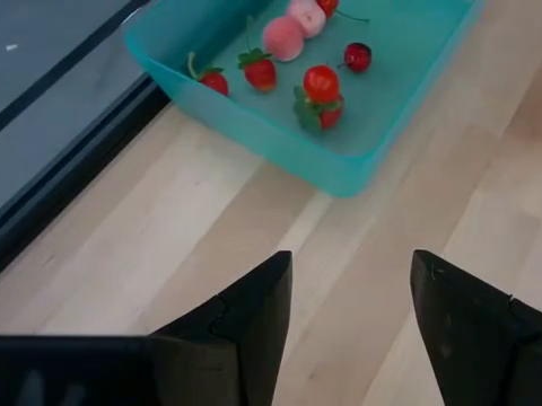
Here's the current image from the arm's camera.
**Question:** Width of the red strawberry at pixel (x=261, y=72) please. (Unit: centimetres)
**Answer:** 2.4 cm.

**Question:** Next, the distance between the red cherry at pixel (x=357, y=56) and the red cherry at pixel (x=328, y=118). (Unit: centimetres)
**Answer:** 6.8 cm.

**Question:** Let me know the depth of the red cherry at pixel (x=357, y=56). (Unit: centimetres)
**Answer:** 29.0 cm.

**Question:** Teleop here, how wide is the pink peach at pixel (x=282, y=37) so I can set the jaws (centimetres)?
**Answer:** 3.3 cm.

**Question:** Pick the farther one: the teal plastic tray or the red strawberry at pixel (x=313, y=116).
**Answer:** The teal plastic tray.

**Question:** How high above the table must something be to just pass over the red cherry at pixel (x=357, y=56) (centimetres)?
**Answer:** 1.6 cm.

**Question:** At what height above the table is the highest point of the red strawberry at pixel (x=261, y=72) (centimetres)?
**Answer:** 2.2 cm.

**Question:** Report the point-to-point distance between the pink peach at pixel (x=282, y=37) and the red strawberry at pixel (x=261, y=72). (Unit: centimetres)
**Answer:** 3.4 cm.

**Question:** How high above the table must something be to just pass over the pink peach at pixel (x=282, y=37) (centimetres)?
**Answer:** 2.6 cm.

